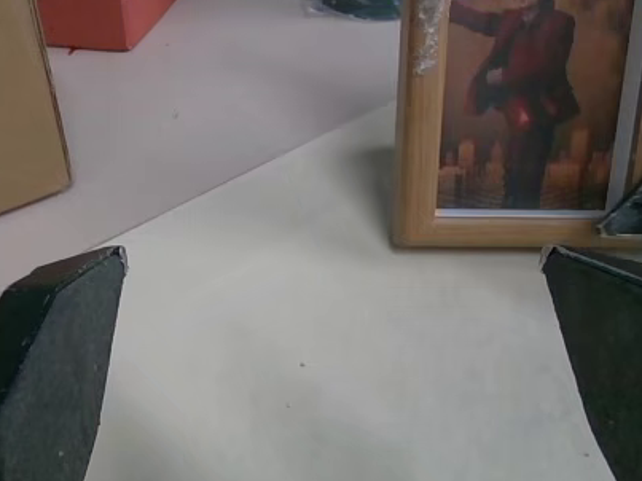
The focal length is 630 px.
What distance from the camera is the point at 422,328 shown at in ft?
0.781

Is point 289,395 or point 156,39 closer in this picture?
point 289,395

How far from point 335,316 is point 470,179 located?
84 millimetres

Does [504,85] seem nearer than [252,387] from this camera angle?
No

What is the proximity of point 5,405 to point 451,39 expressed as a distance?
9.21 inches

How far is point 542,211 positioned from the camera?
0.893 ft

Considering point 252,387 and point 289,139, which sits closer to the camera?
point 252,387

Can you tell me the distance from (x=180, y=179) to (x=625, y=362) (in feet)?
0.843

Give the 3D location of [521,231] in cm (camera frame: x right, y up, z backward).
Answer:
(8.5, 0.4, -27.1)

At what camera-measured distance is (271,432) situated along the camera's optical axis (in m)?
0.199

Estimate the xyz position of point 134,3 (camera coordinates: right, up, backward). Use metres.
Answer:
(-0.127, 0.161, -0.418)

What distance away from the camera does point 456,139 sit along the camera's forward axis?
26.4cm

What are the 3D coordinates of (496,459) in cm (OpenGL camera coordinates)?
(5.4, -6.7, -19.6)

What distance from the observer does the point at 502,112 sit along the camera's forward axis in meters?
0.263

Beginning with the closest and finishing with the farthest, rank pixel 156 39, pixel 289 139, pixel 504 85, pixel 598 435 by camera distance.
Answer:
pixel 598 435 → pixel 504 85 → pixel 289 139 → pixel 156 39

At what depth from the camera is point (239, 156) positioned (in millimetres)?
328

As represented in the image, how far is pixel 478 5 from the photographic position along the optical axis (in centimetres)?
25.3

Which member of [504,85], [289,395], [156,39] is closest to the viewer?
[289,395]

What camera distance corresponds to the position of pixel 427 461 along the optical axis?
0.194 metres

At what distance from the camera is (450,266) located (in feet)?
0.880

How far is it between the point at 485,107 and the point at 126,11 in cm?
26.0

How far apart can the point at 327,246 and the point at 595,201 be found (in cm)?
11.5
